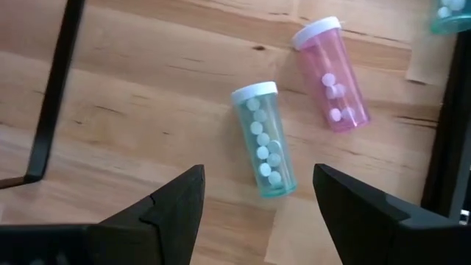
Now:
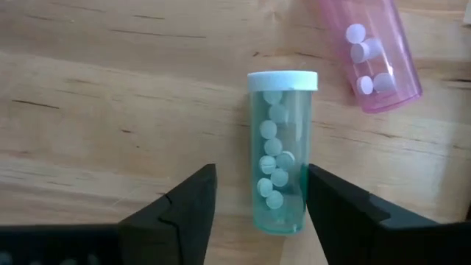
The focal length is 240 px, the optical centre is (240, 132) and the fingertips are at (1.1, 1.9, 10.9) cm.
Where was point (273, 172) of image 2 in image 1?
[268, 157]
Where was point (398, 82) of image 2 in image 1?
[353, 113]
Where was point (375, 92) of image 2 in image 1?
[342, 120]
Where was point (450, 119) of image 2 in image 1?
[399, 145]
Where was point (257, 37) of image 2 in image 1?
[262, 77]
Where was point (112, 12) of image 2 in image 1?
[169, 55]
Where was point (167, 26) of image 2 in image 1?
[203, 66]
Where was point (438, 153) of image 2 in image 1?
[393, 170]
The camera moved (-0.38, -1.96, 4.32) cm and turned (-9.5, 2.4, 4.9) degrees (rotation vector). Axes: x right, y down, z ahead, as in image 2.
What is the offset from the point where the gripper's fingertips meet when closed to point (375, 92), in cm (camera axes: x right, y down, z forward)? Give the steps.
Same point in image 1: (342, 120)
Lens distortion: small
Without the rotation = (342, 120) rotated by (9.5, -2.4, -4.9) degrees = (330, 72)
Shift in x = 330 − 375 = -45 px
Pixels from centre = 330 − 240 = 90 px
Depth = (focal length × move right − pixels from centre × move ahead) / shift = (240 × (-0.38) − 90 × 4.32) / (-45) = (-91.2 − 388.8) / (-45) = -480 / (-45) = 10.7 cm
Right of the camera = (x − centre x) × depth / focal length = (375 − 240) × 10.7 / 240 = 6.0 cm
Down from the camera = (y − centre y) × depth / focal length = (92 − 132) × 10.7 / 240 = -1.8 cm
Offset = (right, down, depth) − fingertips = (6.0, -1.8, 10.7) − (1.1, 1.9, 10.9) = (4.9, -3.7, -0.2) cm
If I closed now, would that point be between the fingertips? no
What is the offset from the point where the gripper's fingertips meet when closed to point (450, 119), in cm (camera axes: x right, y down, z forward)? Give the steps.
Same point in image 1: (399, 145)
Lens distortion: small
Without the rotation = (399, 145) rotated by (9.5, -2.4, -4.9) degrees = (385, 92)
Shift in x = 385 − 450 = -65 px
Pixels from centre = 385 − 240 = 145 px
Depth = (focal length × move right − pixels from centre × move ahead) / shift = (240 × (-0.38) − 145 × 4.32) / (-65) = (-91.2 − 626.4) / (-65) = -717.6 / (-65) = 11.0 cm
Right of the camera = (x − centre x) × depth / focal length = (450 − 240) × 11.0 / 240 = 9.6 cm
Down from the camera = (y − centre y) × depth / focal length = (119 − 132) × 11.0 / 240 = -0.6 cm
Offset = (right, down, depth) − fingertips = (9.6, -0.6, 11.0) − (1.1, 1.9, 10.9) = (8.5, -2.5, 0.1) cm
If I closed now, would that point be between the fingertips? no
